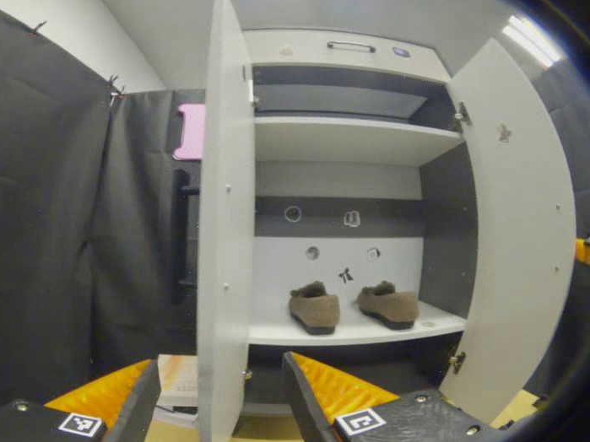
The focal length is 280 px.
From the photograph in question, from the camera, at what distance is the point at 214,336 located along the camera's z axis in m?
0.196

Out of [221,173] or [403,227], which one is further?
[403,227]

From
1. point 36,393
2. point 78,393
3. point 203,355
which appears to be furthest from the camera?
point 36,393

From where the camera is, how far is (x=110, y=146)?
966 mm

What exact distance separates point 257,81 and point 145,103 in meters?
0.819

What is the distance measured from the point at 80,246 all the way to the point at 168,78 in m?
2.764

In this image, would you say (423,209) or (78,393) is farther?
(423,209)

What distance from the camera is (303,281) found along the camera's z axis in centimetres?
69.7

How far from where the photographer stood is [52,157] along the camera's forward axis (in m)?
0.660

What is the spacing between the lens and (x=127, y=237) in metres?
0.921

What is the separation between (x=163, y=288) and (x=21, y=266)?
21.84 inches

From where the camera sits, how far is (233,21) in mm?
317

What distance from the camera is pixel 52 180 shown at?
2.181ft

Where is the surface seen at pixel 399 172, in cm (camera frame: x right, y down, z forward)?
(31.0, -15.4, 73.3)

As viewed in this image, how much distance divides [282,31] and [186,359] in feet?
3.592

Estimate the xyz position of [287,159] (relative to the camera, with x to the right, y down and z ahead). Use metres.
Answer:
(-0.015, -0.188, 0.721)

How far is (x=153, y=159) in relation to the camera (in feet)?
3.305

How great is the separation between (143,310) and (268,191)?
745 mm

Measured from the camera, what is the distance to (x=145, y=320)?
892 mm

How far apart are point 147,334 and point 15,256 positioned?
2.071 feet

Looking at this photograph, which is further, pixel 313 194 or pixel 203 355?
pixel 313 194

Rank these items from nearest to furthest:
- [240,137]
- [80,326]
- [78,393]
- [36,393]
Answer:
1. [78,393]
2. [240,137]
3. [36,393]
4. [80,326]

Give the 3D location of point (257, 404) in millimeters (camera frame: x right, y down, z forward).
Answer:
(-45, 440, 449)
